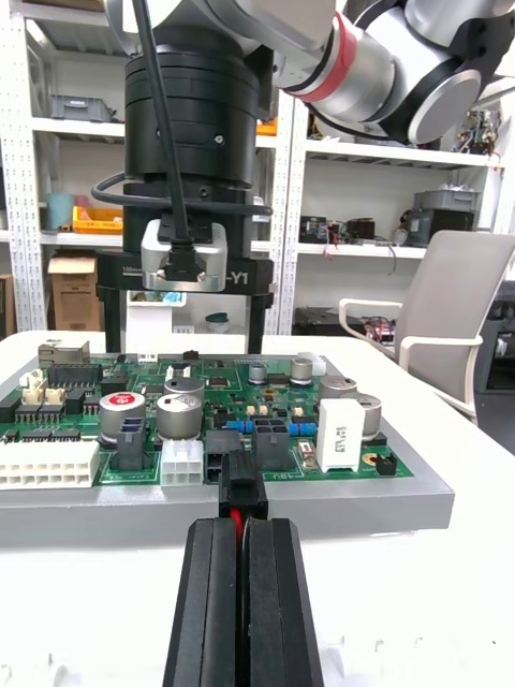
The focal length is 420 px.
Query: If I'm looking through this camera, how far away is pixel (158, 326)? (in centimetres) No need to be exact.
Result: around 246 cm
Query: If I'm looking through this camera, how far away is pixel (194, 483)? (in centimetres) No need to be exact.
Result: around 14 cm
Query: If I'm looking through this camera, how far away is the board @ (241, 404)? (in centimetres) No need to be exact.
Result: around 22 cm
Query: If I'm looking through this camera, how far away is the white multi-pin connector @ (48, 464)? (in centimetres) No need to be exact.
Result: around 14 cm
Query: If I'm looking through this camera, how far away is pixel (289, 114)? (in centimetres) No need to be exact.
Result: around 224 cm
